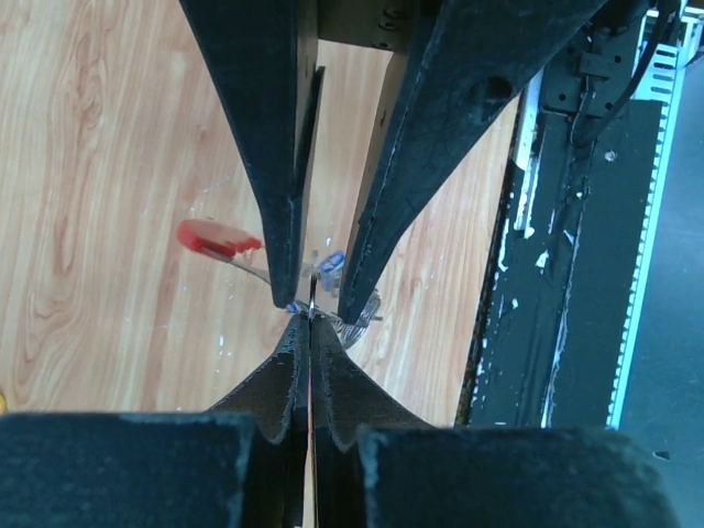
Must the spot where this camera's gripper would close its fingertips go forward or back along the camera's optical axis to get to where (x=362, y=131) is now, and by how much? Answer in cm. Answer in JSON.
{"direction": "forward", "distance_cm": 26.3}

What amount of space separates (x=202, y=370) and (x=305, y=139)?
1.118ft

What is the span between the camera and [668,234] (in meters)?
0.43

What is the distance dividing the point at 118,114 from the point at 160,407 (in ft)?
0.84

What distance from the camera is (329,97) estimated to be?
41.0 centimetres

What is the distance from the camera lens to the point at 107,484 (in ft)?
0.10

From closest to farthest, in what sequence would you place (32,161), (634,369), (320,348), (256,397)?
(256,397), (320,348), (32,161), (634,369)

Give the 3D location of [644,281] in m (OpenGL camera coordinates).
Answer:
(0.251, -0.015, -0.428)

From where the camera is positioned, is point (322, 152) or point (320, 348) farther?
point (322, 152)

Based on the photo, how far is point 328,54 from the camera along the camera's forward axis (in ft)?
1.34

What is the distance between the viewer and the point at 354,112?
41.1 cm

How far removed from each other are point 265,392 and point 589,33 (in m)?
0.45

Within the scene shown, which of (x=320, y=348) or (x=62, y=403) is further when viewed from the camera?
(x=62, y=403)

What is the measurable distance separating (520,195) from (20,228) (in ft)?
1.43

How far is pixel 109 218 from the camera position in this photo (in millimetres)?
396

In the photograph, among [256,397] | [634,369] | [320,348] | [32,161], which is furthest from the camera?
[634,369]

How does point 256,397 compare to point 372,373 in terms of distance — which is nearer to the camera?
point 256,397

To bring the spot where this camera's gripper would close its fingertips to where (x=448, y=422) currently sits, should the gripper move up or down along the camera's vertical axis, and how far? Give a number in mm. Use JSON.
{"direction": "down", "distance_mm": 119}

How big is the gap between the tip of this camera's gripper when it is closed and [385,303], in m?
0.27

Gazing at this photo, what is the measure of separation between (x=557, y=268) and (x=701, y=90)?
198mm

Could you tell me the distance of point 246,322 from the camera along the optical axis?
40.5cm

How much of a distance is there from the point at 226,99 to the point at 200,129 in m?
0.34

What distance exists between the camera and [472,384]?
16.67 inches

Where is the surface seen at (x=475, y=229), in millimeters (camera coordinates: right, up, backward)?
(106, 30, -419)

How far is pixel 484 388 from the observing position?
1.380 feet

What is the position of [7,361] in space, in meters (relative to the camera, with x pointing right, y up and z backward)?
(-0.301, -0.085, -0.389)

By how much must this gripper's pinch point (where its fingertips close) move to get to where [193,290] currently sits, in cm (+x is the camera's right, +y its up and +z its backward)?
(-12.4, -0.4, -25.3)
